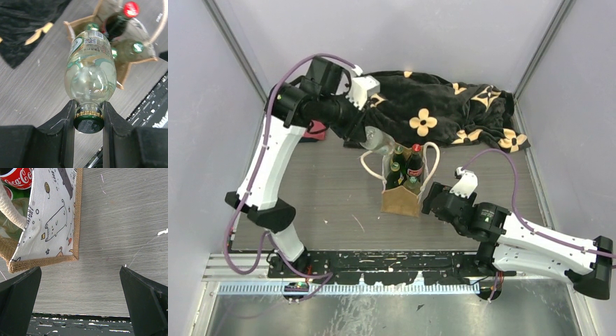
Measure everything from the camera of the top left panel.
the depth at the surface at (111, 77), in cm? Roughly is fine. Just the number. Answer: 15
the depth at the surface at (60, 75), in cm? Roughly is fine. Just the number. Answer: 48
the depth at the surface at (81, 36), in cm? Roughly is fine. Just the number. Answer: 20
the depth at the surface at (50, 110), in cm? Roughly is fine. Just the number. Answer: 50
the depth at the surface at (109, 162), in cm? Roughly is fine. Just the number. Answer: 8
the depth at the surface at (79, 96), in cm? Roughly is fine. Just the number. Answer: 14
